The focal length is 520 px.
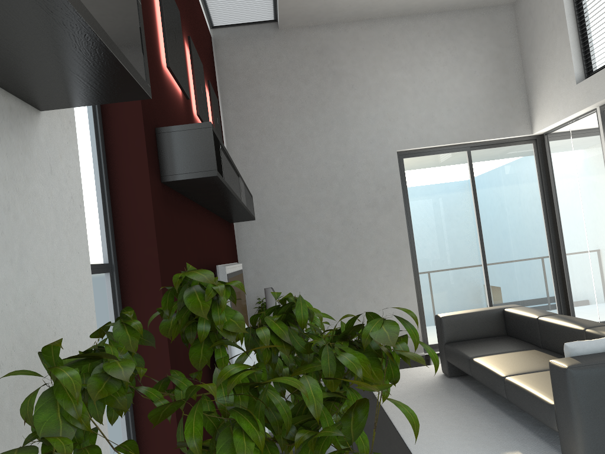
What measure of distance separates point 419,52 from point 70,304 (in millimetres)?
6504

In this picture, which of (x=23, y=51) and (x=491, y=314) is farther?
(x=491, y=314)

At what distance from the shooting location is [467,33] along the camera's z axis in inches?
278

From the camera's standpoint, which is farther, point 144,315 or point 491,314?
point 491,314

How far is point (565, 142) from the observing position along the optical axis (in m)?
6.56

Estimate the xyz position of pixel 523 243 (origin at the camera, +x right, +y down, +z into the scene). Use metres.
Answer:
(2.98, 0.23, 7.06)

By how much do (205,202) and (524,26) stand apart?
17.3ft

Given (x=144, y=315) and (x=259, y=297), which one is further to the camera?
(x=259, y=297)

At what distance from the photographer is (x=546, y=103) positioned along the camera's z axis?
6580 mm

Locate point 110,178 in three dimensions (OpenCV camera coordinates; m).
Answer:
(-0.95, -0.24, 2.58)

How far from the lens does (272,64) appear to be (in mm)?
6957

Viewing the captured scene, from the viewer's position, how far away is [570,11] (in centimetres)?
594

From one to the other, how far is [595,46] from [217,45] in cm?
453

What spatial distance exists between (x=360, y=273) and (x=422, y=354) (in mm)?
1318

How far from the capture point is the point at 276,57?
22.8 feet

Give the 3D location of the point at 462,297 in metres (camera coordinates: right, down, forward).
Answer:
(2.13, 0.93, 6.97)

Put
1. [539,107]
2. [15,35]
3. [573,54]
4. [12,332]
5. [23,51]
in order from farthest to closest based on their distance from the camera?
[539,107] → [573,54] → [12,332] → [23,51] → [15,35]

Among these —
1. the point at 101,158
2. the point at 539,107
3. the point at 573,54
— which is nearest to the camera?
the point at 101,158

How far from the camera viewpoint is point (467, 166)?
707 cm

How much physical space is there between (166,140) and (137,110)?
0.28 metres

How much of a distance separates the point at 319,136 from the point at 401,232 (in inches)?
65.3

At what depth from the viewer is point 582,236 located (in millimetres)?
6440

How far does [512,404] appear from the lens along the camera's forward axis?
4.45 meters
